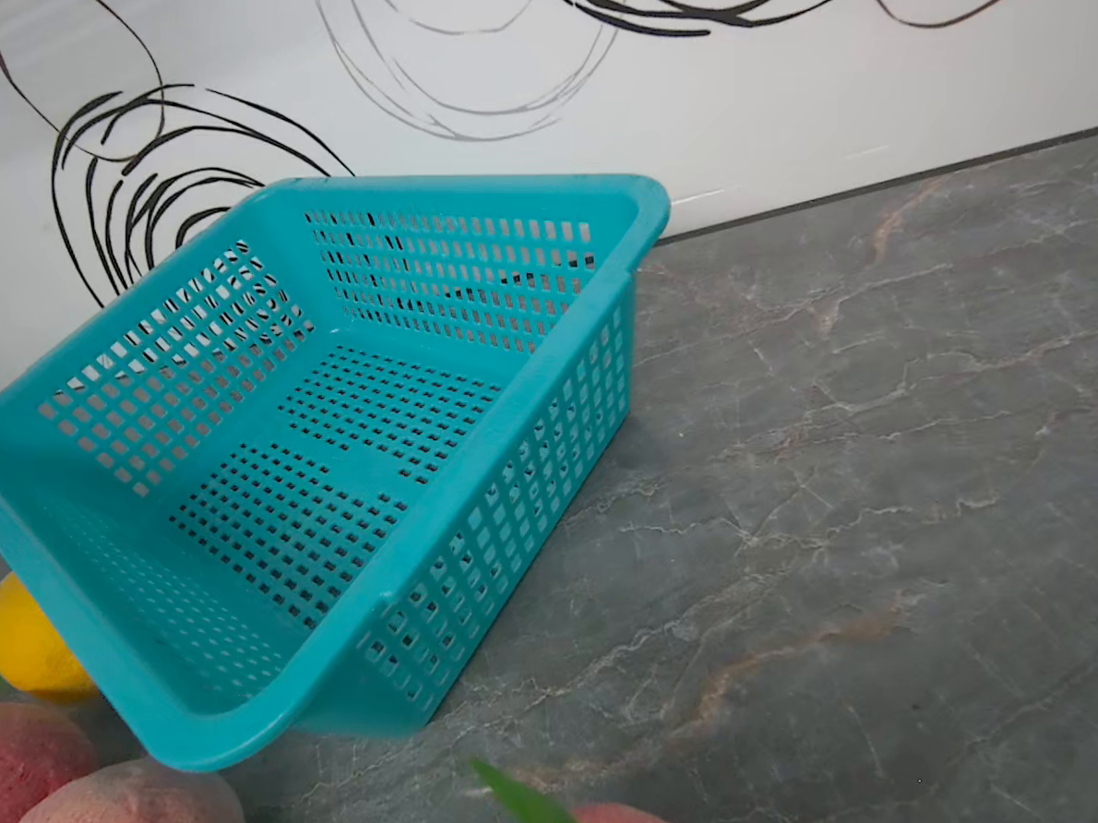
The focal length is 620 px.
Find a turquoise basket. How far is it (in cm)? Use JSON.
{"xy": [272, 480], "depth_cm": 40.2}
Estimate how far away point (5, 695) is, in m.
0.363
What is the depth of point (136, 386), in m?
0.409
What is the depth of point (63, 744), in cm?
27.2
